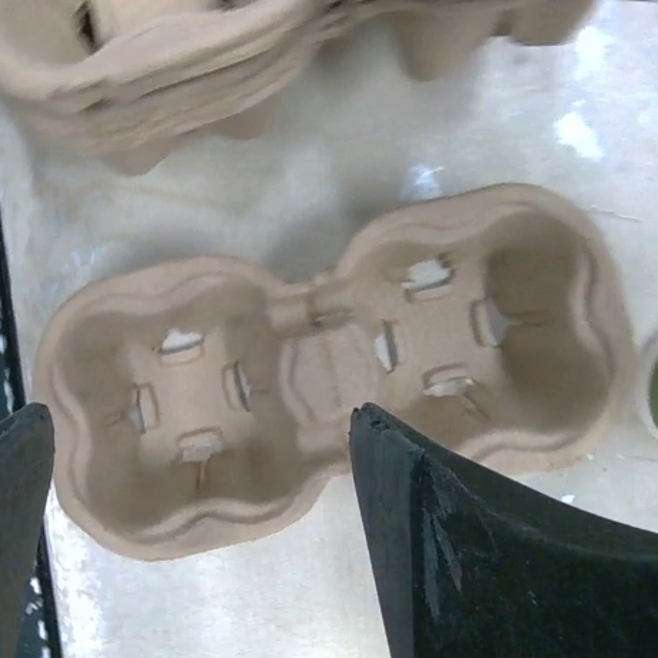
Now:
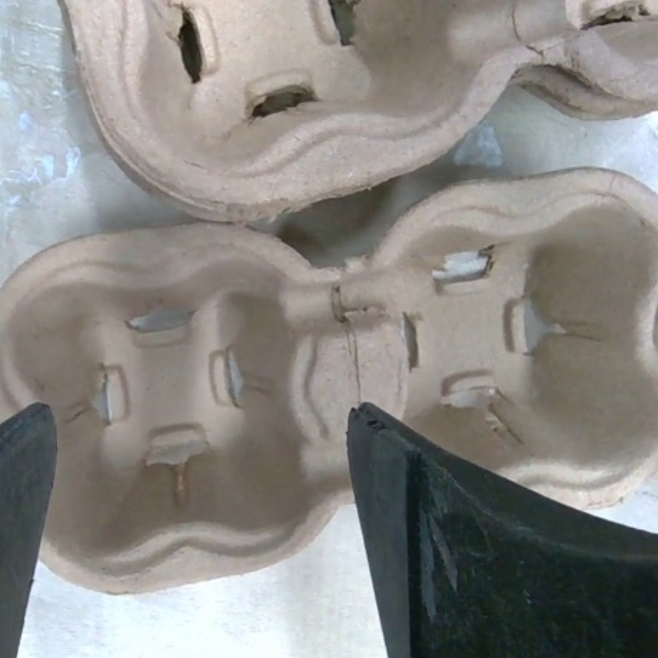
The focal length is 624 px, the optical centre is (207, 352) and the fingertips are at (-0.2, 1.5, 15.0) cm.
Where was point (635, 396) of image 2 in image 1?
[583, 370]
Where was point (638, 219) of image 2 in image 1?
[554, 220]
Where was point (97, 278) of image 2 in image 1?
[120, 307]
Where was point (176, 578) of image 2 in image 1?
[200, 544]
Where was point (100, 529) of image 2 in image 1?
[138, 511]
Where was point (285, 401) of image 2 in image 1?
[278, 395]
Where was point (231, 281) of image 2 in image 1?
[226, 303]
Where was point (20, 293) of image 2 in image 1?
[62, 324]
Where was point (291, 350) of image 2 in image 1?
[278, 352]
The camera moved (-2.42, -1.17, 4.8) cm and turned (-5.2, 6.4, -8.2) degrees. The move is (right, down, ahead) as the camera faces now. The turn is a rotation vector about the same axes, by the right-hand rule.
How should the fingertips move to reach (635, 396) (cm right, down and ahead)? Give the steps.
In image 1: (583, 370)
Lens distortion: small
Without the rotation = (583, 370) rotated by (5.2, -6.4, 8.2) degrees = (491, 360)
Parallax in x = 491 - 635 = -144 px
Pixels from centre = 491 - 207 = 284 px
Depth = (focal length * move right - pixels from centre * move ahead) / parallax = (624 * (-2.42) - 284 * 4.8) / (-144) = (-1510.08 - 1363.2) / (-144) = -2873.28 / (-144) = 20.0 cm
Right of the camera ≈ 14.0 cm
Down from the camera ≈ 1.4 cm
Offset = (right, down, depth) - fingertips = (14.0, 1.4, 20.0) - (-0.2, 1.5, 15.0) = (14.2, -0.1, 5.0) cm
Would closing now pinch that exact spot? no
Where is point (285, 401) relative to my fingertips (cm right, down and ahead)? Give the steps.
In image 1: (278, 395)
Lens distortion: small
Without the rotation = (278, 395) rotated by (5.2, -6.4, 8.2) degrees = (205, 343)
Parallax in x = 205 - 285 = -80 px
Pixels from centre = 205 - 207 = -2 px
Depth = (focal length * move right - pixels from centre * move ahead) / parallax = (624 * (-2.42) - (-2) * 4.8) / (-80) = (-1510.08 - (-9.6)) / (-80) = -1500.48 / (-80) = 18.8 cm
Right of the camera = (x - centre x) * depth / focal length = (285 - 207) * 18.8 / 624 = 2.4 cm
Down from the camera = (y - centre y) * depth / focal length = (401 - 352) * 18.8 / 624 = 1.5 cm
Offset = (right, down, depth) - fingertips = (2.4, 1.5, 18.8) - (-0.2, 1.5, 15.0) = (2.6, 0.0, 3.8) cm
Would closing now pinch that exact spot? no
